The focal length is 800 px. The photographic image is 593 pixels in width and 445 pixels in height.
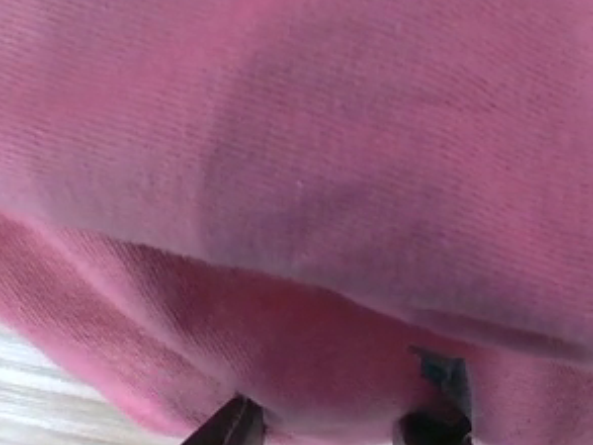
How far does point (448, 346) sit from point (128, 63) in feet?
0.203

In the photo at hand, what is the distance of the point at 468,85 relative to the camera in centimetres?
9.3

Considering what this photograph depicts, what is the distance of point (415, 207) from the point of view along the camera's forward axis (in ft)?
0.306

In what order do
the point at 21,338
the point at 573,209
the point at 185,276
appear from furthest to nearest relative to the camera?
the point at 21,338 → the point at 185,276 → the point at 573,209

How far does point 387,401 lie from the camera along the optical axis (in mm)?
128

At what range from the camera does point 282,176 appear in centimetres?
9.4

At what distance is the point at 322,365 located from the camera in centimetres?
12.6

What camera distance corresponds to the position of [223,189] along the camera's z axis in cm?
9.5

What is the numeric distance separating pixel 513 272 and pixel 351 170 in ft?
0.075

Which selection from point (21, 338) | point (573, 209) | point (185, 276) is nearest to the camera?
point (573, 209)

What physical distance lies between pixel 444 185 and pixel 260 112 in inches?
0.89

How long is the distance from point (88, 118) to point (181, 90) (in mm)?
12

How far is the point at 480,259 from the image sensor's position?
0.094 meters

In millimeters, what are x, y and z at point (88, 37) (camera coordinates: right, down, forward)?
(-24, -21, 98)

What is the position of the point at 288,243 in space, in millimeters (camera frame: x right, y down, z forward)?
(-1, 3, 98)

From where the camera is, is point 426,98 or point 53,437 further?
point 53,437

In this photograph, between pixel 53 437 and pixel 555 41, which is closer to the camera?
pixel 555 41

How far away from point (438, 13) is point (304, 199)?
26 mm

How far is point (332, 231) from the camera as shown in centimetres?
9.6

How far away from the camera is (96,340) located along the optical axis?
0.136m

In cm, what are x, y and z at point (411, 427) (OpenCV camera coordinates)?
(1.9, 3.4, 12.6)

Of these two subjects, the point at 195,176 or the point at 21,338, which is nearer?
the point at 195,176
